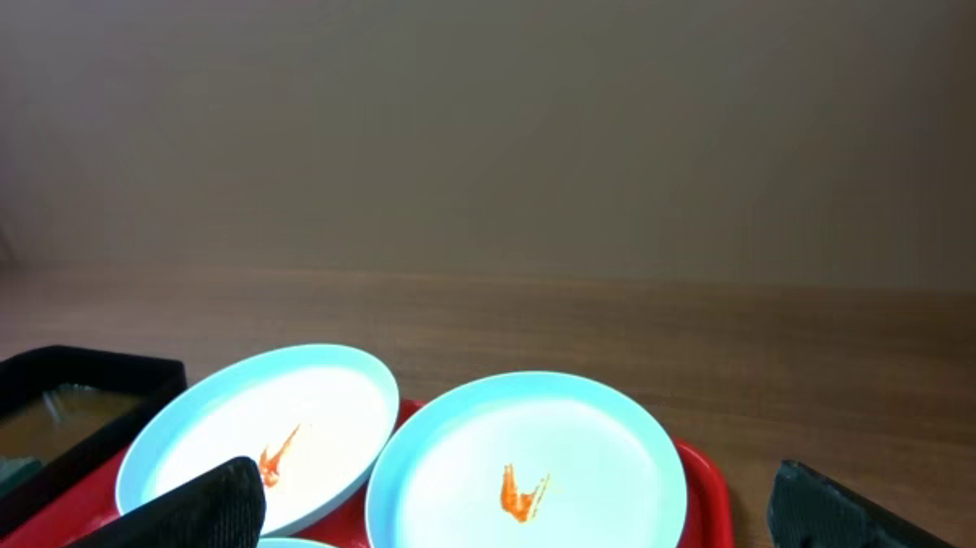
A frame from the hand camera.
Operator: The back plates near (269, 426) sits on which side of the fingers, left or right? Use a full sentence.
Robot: To bring the tool in line with the back plates near (269, 426), nudge it left.
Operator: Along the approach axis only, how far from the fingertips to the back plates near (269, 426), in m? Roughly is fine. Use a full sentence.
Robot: Only counting the approach direction, the back plates near (269, 426) is forward of the fingertip plane by 0.24m.
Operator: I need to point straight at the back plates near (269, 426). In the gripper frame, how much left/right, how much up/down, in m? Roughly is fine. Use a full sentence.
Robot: The alignment correction needed for the back plates near (269, 426) in the gripper's own frame is 0.18m left and 0.18m down.
